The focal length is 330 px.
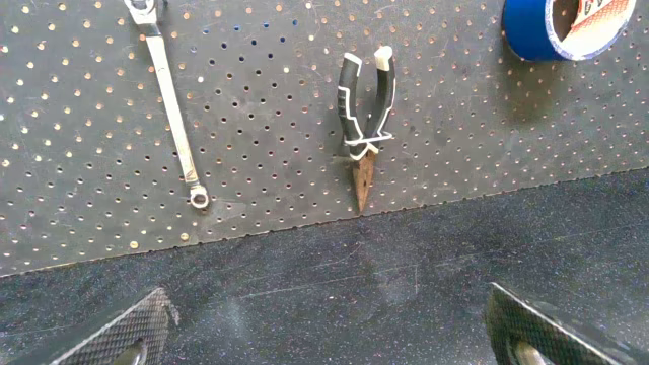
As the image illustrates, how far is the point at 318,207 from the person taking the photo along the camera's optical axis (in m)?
0.367

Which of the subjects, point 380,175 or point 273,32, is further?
point 380,175

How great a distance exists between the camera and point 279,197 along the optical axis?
1.161ft

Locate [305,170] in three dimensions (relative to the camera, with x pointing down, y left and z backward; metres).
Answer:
(-0.013, 0.012, -0.347)

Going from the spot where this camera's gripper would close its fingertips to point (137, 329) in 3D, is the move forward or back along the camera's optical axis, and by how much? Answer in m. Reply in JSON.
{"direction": "back", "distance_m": 0.018}

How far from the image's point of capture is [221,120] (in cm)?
31.0

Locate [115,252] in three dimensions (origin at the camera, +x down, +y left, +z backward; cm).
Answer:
(7.4, 21.4, -34.6)

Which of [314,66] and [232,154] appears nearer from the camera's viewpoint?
[314,66]

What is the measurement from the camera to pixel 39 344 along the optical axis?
263 millimetres

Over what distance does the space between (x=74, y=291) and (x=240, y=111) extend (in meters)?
0.233

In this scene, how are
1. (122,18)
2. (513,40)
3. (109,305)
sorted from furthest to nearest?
(513,40), (109,305), (122,18)

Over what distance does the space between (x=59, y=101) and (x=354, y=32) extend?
264 mm

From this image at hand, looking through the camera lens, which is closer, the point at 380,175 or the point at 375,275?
the point at 375,275

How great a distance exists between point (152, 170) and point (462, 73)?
32.4 centimetres

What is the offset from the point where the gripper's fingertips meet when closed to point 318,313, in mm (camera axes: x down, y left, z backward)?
(71, -1, -173)

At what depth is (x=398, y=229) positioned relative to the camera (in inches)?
14.05

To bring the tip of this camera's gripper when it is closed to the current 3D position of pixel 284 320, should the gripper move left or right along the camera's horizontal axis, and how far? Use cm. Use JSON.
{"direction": "left", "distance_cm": 2.7}

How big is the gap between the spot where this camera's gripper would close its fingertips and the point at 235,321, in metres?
0.200

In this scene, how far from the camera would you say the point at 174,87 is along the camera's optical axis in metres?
0.291

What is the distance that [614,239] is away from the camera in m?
0.320

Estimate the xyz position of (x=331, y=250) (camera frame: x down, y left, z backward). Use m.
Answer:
(0.069, -0.014, -0.335)

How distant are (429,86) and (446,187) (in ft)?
0.397

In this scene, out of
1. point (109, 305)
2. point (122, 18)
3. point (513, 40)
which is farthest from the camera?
point (513, 40)

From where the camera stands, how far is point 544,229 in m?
0.339

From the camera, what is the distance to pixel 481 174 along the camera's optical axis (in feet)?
1.263

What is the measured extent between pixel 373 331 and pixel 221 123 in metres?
0.225

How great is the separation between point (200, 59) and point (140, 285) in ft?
0.710
